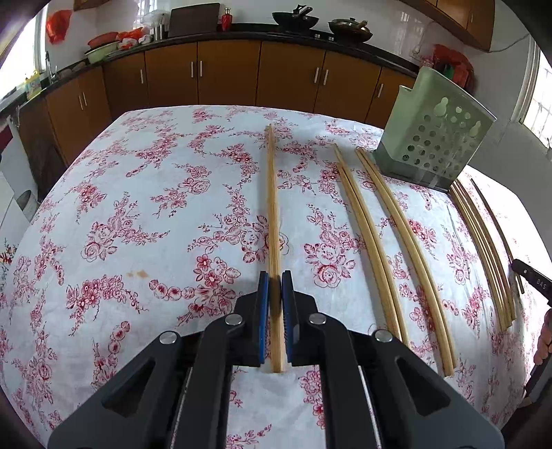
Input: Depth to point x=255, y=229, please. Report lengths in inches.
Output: 6.0 inches.
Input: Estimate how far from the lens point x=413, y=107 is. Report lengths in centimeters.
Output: 16.0 centimeters.
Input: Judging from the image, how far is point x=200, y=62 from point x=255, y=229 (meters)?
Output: 1.316 meters.
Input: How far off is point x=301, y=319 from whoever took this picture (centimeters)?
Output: 7.1 centimeters.
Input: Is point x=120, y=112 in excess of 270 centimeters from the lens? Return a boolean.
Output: False
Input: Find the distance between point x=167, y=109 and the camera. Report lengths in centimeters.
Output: 28.3 centimeters.
